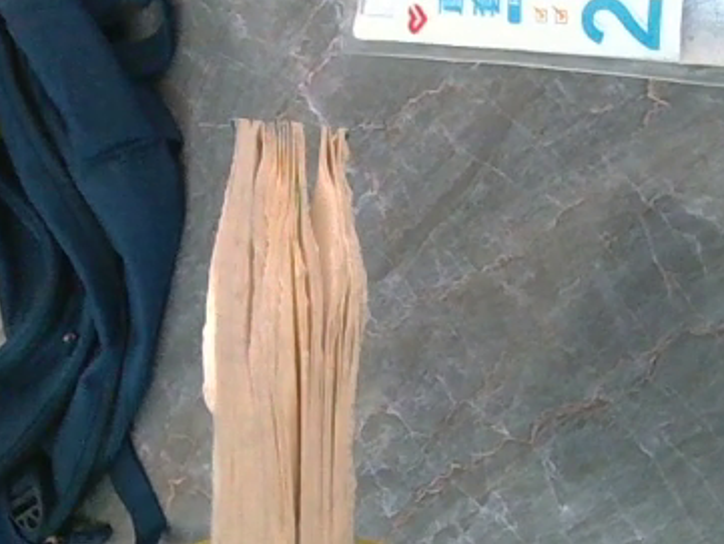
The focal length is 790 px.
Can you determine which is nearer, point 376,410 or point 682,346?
point 682,346

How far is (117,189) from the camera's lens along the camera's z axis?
36.4 cm

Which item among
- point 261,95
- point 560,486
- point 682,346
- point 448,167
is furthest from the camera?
point 261,95

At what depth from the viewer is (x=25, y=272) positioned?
385 millimetres

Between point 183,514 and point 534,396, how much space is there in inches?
8.18

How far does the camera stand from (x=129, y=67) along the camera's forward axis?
390mm

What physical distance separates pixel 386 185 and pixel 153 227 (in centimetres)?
12.9

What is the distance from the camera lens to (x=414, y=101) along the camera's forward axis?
300 mm

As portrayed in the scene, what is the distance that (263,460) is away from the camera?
7.0cm

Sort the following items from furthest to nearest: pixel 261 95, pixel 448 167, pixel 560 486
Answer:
pixel 261 95 > pixel 448 167 > pixel 560 486

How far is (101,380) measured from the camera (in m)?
0.39

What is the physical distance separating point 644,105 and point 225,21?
20.8 centimetres

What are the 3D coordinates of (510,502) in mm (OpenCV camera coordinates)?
(50, 79, 272)

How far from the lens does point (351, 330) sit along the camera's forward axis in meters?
0.08

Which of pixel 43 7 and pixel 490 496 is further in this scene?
pixel 43 7

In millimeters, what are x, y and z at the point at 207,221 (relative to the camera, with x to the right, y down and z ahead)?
(-76, -24, 379)

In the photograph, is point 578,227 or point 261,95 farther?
point 261,95

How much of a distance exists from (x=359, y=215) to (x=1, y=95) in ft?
0.62

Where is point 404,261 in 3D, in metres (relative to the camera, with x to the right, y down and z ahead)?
(0.015, -0.004, 0.302)

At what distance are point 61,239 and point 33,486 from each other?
0.15 m

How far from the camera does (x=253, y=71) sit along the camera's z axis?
0.36 meters

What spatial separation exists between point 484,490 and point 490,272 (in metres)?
0.08

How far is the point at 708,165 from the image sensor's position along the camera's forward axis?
0.23m
